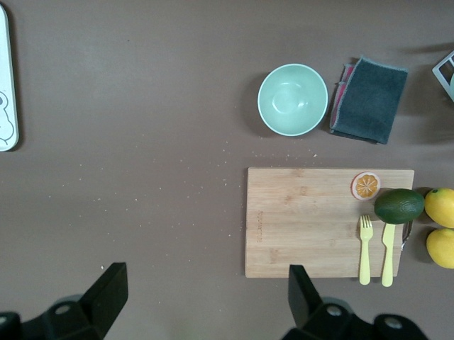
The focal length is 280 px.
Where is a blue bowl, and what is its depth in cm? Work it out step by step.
Position in the image: (292, 102)
Edges: (292, 64), (292, 135)
Apparent span = 135 - 64 = 71 px
Physical span ~ 12.1 cm
Distance from the camera = focal length * physical span / apparent span = 280 * 12.1 / 71 = 47.7 cm
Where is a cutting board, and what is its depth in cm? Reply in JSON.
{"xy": [303, 212], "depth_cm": 54.8}
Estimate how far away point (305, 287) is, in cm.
12.3
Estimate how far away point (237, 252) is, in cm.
58.2
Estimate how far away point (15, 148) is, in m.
0.529
